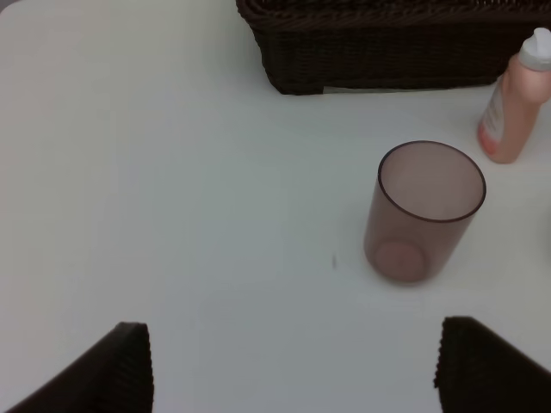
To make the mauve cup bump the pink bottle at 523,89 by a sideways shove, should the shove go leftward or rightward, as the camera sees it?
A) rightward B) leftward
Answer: A) rightward
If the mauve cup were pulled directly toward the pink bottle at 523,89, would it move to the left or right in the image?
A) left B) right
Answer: B) right
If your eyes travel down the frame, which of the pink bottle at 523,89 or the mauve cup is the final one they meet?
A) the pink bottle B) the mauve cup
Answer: B) the mauve cup
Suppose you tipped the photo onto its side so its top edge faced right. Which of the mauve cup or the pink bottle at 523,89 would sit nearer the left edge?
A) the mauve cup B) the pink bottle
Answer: A) the mauve cup
